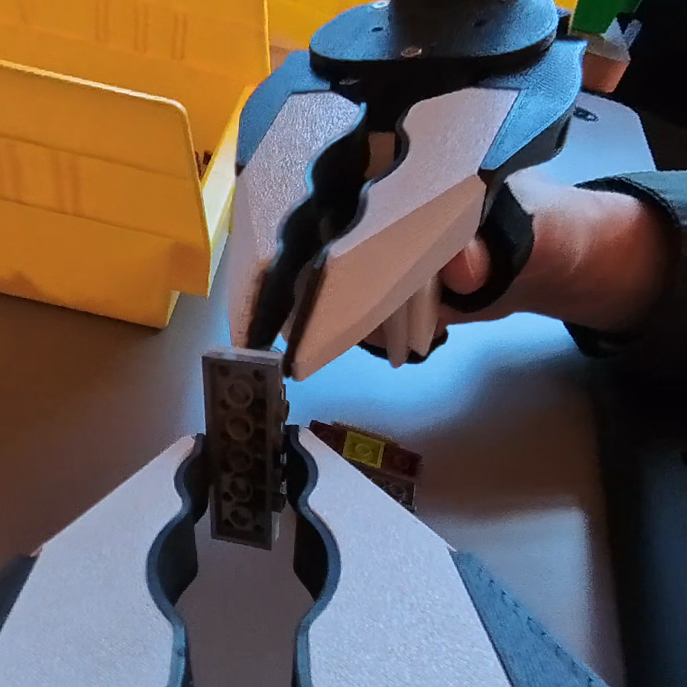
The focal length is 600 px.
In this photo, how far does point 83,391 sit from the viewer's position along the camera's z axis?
24.1 centimetres

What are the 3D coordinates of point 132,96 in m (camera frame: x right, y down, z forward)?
(-0.072, -0.077, 0.215)

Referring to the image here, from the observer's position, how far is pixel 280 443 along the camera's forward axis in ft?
0.43

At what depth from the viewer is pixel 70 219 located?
0.25 meters

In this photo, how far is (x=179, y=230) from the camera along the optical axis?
24.8 centimetres

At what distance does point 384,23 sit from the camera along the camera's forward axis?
0.731 feet

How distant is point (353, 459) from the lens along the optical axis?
23.8 centimetres

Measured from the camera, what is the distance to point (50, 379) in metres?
0.24

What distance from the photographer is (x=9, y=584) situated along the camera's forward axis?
76 mm

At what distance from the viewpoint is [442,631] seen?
77 mm
